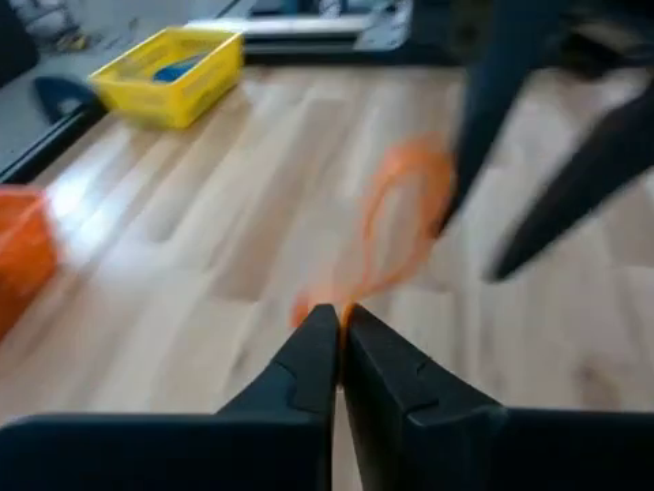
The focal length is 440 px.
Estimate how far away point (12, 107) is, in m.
2.75
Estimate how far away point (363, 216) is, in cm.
34.4
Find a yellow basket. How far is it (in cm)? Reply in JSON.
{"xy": [168, 104], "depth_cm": 45.0}
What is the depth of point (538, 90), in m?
0.45
